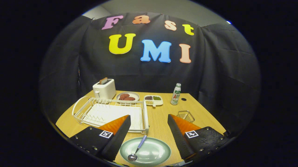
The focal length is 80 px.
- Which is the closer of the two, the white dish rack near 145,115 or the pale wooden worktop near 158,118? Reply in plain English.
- Going with the white dish rack.
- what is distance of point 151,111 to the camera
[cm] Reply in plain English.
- 50.7 cm, roughly.
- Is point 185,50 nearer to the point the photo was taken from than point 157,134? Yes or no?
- No
